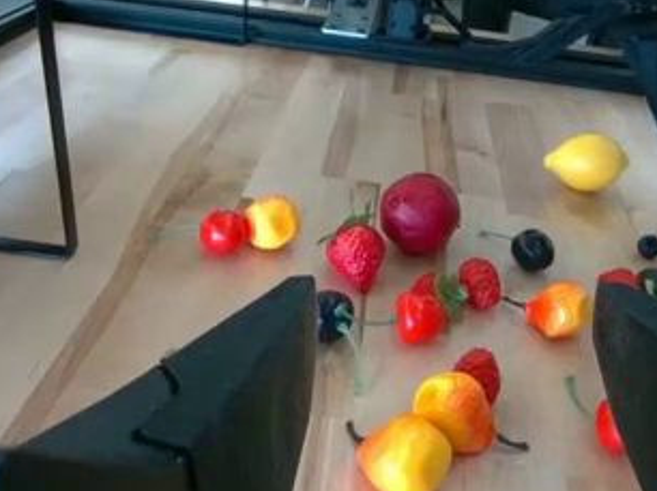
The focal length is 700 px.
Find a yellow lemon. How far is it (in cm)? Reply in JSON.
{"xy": [587, 164], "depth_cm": 51.8}
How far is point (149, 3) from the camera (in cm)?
74.1
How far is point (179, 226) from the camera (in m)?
0.417
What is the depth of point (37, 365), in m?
0.306
